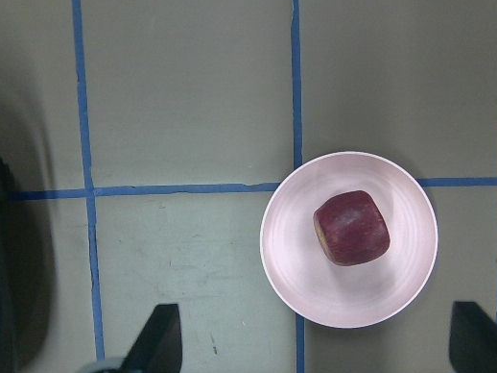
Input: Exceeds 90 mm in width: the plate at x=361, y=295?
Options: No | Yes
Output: Yes
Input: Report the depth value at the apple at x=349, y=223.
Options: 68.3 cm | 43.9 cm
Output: 43.9 cm
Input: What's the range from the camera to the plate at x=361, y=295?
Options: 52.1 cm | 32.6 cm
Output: 52.1 cm
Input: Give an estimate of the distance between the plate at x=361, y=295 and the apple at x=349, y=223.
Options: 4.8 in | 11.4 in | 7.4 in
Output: 4.8 in
